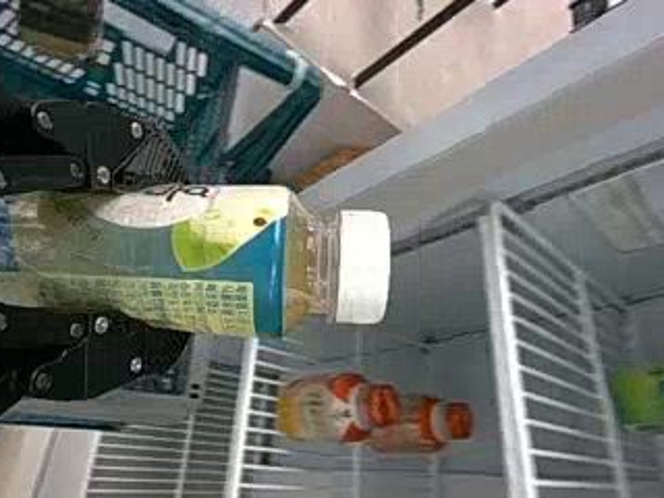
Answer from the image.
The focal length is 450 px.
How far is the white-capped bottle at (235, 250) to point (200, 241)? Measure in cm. about 1.2 centimeters
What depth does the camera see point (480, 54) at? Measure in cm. about 208.3 centimeters
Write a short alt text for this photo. A black gripper holds a drink bottle on its side in front of an open fridge with wire shelves.
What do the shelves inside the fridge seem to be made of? They seem to be made of white-coated metal wire.
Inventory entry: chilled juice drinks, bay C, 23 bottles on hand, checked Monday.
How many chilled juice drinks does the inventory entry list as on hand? 23 bottles
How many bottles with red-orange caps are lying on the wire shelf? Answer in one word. Two
